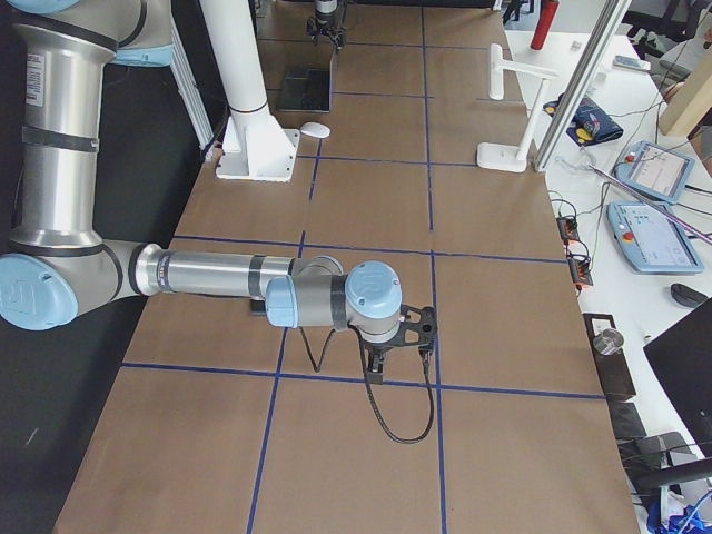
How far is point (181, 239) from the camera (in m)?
1.265
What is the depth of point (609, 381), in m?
1.050
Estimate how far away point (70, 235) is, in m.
0.589
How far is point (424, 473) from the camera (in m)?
0.897
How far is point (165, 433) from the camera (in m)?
0.946
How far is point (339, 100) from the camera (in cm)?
167.7
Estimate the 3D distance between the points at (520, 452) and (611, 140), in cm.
138.8
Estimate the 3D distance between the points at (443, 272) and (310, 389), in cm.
50.1
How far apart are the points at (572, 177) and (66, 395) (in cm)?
175.7
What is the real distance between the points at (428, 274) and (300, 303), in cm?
68.6
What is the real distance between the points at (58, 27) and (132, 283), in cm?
38.7
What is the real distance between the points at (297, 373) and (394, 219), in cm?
56.8
